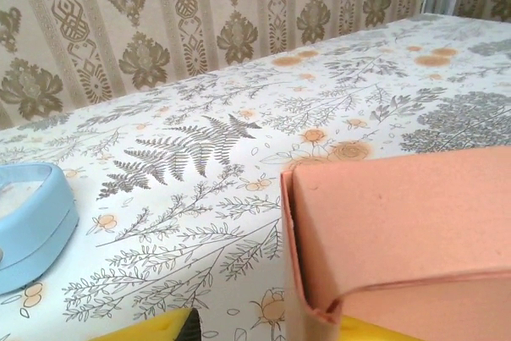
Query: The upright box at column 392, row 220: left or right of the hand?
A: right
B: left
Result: A
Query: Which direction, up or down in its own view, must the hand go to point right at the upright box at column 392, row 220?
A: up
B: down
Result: A
